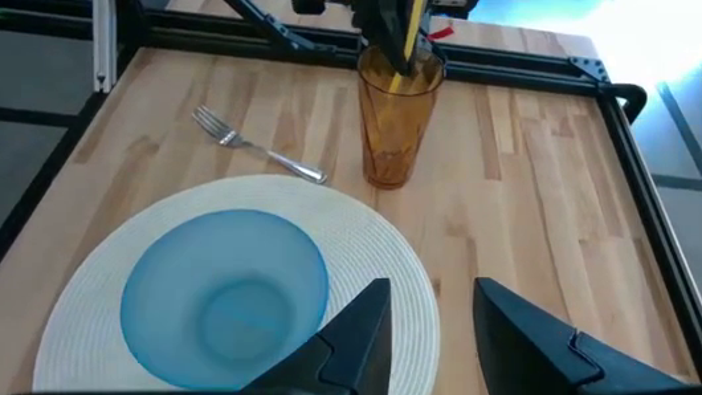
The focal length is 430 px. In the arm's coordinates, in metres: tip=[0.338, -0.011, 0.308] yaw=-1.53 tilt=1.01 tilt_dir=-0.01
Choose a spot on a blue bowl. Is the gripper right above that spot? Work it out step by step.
Blue bowl: at (224, 300)
Spot straight below the gripper: below the image
Gap right in the image ≈ -0.167 m
Gap up in the image ≈ 0.153 m
Image right, in the arm's axes = (cos(yaw), sin(yaw)) = (cos(-1.53), sin(-1.53)) = (0.041, -0.999)
Image up, in the arm's axes = (-sin(yaw), cos(yaw)) = (0.999, 0.041)
Move = gap right × image right + gap up × image up = -0.167 × (0.041, -0.999) + 0.153 × (0.999, 0.041) = (0.146, 0.173) m
New position = tip + move = (0.338, -0.011) + (0.146, 0.173) = (0.484, 0.162) m
Distance to move = √(0.146² + 0.173²) = 0.226 m
Lined up (within 0.02 m)? 0.226 ≥ 0.02, so no
